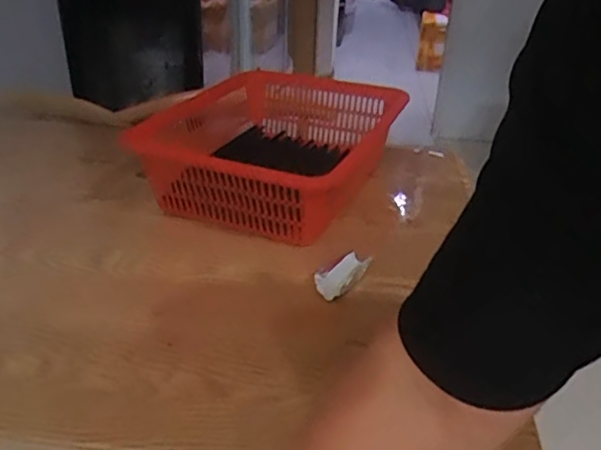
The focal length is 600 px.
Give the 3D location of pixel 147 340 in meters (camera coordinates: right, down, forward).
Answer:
(-0.153, 0.115, 0.604)

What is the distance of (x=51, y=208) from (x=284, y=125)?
0.408 metres

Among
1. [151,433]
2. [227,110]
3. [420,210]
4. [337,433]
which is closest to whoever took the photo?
[337,433]

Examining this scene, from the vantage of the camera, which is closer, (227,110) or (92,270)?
(92,270)

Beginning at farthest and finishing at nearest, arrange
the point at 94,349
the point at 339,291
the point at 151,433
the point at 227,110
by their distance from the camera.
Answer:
the point at 227,110, the point at 339,291, the point at 94,349, the point at 151,433

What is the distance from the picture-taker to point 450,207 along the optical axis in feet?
3.050

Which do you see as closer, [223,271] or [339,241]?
[223,271]

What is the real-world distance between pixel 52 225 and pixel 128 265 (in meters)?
0.181

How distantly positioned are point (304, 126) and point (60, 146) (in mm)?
398

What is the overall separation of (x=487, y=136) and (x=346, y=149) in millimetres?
1645

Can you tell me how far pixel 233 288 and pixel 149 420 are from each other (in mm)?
207

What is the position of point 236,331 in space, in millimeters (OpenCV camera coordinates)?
(-67, 112, 633)

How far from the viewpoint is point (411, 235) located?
2.899 ft

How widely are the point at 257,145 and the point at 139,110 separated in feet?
1.223

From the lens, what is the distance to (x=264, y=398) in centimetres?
55.5

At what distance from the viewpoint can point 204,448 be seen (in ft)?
1.666

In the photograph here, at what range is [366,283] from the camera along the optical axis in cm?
71.4

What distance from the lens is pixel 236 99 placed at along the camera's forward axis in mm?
1025

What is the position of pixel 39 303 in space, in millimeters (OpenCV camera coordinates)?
(-295, 89, 683)

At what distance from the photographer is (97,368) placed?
0.572 m

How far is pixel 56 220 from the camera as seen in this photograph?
0.836m

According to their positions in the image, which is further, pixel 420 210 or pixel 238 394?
pixel 420 210

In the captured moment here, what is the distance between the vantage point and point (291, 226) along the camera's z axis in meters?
0.736
